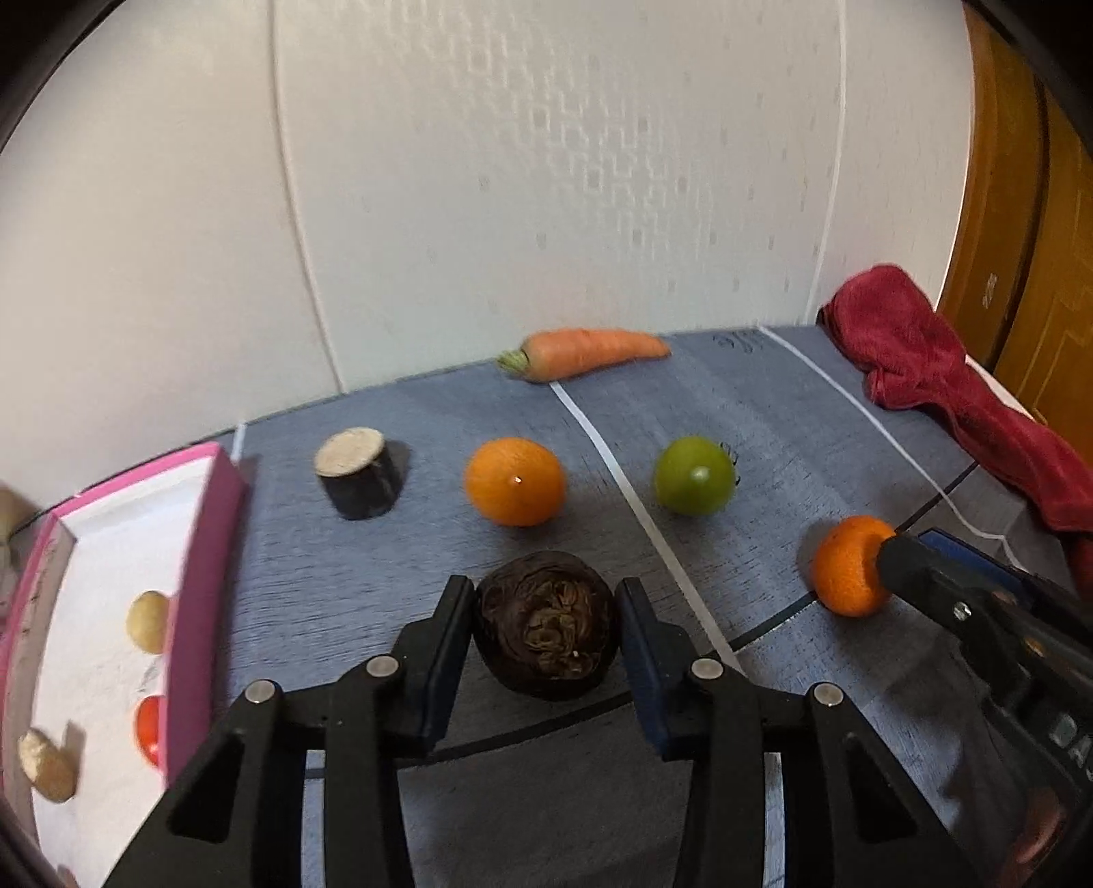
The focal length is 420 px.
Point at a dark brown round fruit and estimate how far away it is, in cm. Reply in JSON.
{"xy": [547, 626], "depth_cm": 10.0}
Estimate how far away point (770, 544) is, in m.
0.156
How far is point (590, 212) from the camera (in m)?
0.209
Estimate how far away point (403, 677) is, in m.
0.074
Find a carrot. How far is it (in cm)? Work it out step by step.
Position in the image: (588, 352)
Opposite edges: (579, 328), (585, 373)
Apparent size = sqrt((585 - 579)^2 + (373 - 328)^2) = 45 px
Real size ≈ 2.7 cm
Depth = focal length * real size / apparent size = 420 * 2.7 / 45 = 25.2 cm
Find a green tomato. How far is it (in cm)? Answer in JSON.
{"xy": [695, 475], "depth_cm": 15.2}
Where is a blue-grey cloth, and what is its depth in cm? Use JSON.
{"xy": [786, 438], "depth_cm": 20.3}
